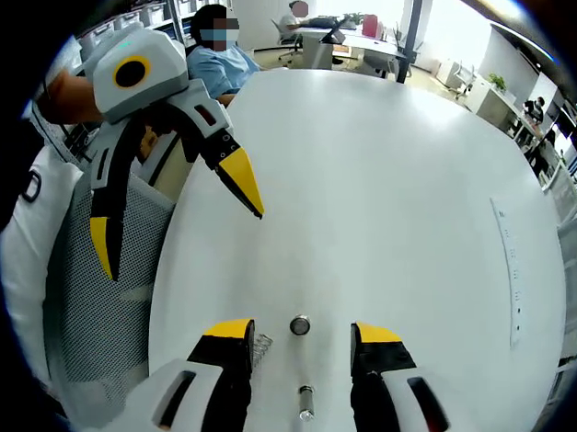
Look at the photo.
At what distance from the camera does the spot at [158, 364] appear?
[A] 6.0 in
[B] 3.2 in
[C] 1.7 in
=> A
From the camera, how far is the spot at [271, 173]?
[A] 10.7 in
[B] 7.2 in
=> A
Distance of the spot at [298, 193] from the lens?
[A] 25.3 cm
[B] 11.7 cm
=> A
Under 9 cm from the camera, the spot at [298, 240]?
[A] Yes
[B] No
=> B
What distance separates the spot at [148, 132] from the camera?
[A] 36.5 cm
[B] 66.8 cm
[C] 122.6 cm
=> C
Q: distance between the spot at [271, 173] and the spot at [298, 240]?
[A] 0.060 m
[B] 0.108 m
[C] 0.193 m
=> B
